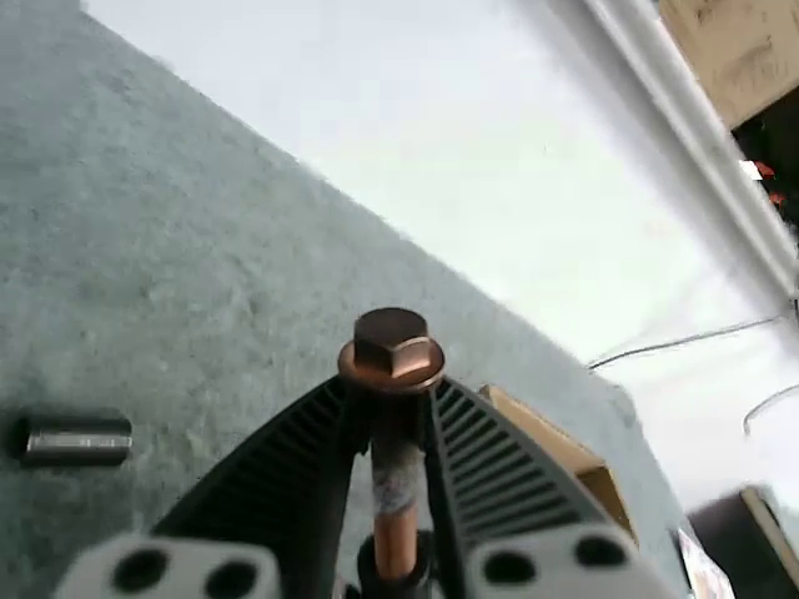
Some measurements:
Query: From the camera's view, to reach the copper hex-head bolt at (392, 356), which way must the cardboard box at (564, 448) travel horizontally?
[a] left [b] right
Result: a
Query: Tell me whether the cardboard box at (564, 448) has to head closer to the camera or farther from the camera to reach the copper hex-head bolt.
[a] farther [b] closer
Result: b
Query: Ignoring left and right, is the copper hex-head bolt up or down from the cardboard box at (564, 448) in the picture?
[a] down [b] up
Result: b
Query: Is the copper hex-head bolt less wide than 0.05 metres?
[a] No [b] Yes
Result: b
